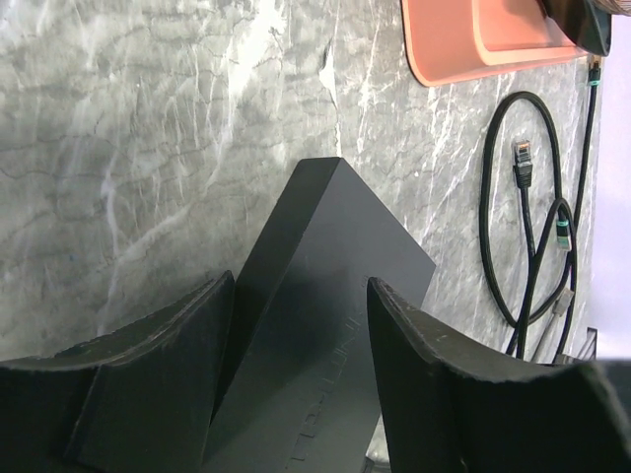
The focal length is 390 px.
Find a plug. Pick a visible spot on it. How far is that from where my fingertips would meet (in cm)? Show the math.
Where the fingertips would meet: at (298, 284), depth: about 14.9 cm
Plug: at (523, 168), depth: about 35.3 cm
Forward = object depth - fingertip depth = 35.3 - 14.9 = 20.4 cm
Right of the fingertips: about 19.8 cm
Down from the fingertips: about -8.3 cm
Straight-line distance = sqrt(forward^2 + right^2 + down^2) = sqrt(20.4^2 + 19.8^2 + (-8.3)^2) = 29.6 cm
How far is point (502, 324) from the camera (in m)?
0.37
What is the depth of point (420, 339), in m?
0.09
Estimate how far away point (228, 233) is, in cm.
15.2
